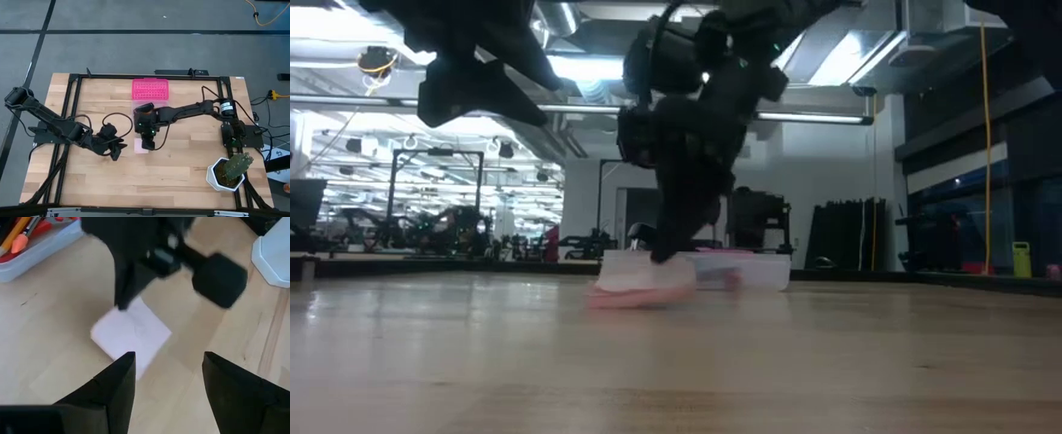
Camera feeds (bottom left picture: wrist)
Operator: Find how much the orange pencil located at column 19, row 228 is above or below the end effector axis, per the wrist camera. Answer in centimeters. Format: JSON Positive means down.
Robot: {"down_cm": -8}
Operator: The orange pencil located at column 19, row 228 - right of the hand or not? Format: JSON
Robot: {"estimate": false}
Operator: how far do I still have to push forward to be even with the orange pencil located at column 19, row 228
Answer in centimeters. Format: JSON
Robot: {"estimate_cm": 17}
